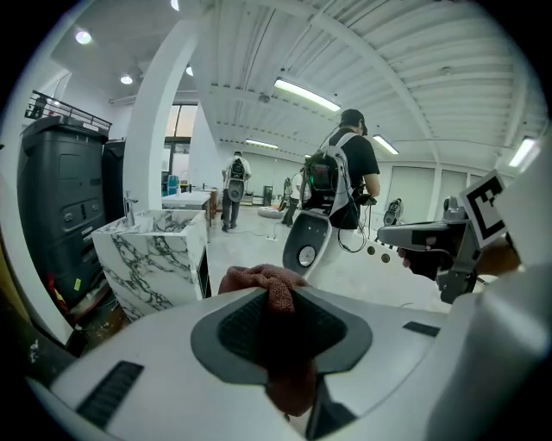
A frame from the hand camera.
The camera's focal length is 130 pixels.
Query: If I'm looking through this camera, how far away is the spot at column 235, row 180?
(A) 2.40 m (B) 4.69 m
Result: A
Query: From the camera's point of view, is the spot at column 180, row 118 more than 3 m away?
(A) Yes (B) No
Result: A
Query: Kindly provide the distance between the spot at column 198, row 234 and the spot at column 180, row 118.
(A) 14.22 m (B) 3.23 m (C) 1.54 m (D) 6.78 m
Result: D
